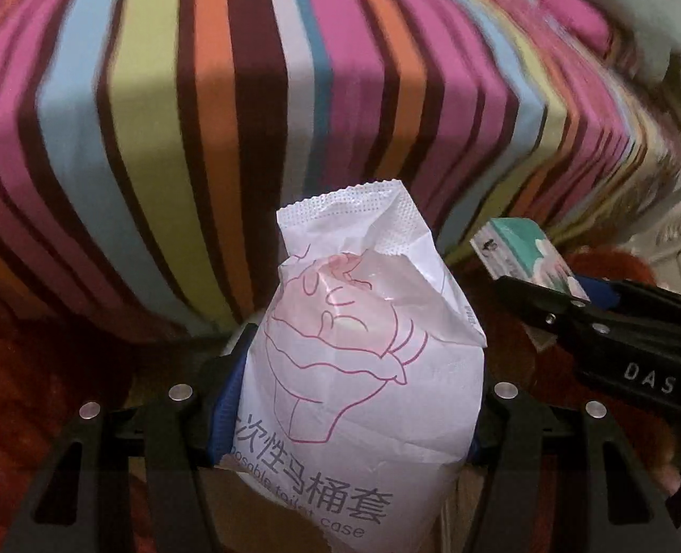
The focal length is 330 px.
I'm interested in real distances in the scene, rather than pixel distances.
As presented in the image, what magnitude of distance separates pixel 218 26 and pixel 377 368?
6.20 inches

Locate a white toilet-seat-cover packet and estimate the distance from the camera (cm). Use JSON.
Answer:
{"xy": [359, 384], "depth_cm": 7.3}

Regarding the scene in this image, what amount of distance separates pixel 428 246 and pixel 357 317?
3.4 centimetres

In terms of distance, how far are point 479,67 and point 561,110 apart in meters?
0.096

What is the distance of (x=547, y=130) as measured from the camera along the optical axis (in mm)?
200

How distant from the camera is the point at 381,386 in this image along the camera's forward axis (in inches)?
2.87

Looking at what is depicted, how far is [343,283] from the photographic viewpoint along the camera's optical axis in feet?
0.278

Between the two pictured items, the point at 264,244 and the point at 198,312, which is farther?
the point at 198,312

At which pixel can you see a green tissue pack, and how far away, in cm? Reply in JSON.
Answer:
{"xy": [524, 254], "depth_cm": 16.7}

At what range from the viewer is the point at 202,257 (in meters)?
0.209

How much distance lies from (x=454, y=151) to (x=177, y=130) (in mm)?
161

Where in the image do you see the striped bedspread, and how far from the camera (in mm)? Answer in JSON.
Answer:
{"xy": [290, 92], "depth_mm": 128}

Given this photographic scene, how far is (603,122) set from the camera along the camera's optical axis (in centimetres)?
22.3

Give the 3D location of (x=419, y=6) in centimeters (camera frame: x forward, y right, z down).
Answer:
(15.7, 5.3, -17.8)

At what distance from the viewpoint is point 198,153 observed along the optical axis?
134 mm

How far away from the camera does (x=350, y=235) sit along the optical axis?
0.312 feet

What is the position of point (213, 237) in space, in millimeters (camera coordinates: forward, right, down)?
(194, -80, -24)

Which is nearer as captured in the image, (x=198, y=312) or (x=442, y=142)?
(x=442, y=142)

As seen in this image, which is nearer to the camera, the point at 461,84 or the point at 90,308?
the point at 461,84

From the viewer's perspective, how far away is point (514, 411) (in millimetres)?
69
